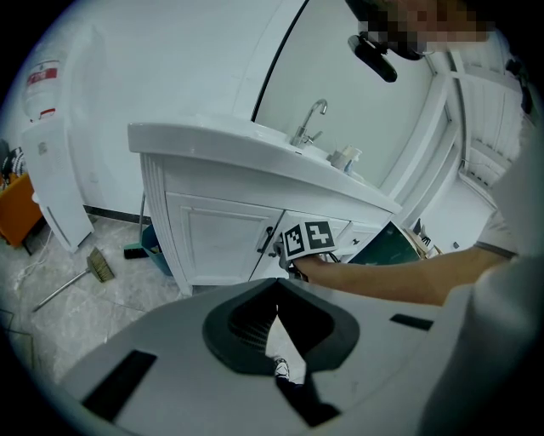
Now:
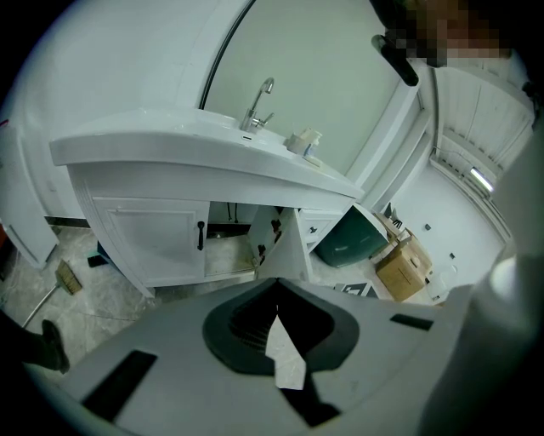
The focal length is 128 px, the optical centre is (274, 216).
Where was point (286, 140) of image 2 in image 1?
[329, 156]
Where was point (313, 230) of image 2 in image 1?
[355, 242]
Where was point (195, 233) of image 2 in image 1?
[261, 238]
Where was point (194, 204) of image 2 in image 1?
[270, 211]
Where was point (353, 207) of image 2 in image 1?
[390, 222]
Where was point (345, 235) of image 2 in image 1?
[378, 250]
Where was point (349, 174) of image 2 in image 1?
[382, 189]
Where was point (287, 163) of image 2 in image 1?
[352, 183]
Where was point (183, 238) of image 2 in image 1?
[247, 241]
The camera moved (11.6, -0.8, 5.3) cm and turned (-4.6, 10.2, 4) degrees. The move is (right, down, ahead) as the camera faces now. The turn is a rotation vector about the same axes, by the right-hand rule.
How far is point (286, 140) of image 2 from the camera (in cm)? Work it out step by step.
Same point in image 1: (329, 156)
Lens distortion: too large to triangulate
Depth ~ 70.0 cm
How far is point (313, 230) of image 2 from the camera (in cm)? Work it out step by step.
Same point in image 1: (355, 242)
Lens distortion: too large to triangulate
Depth ~ 56.9 cm
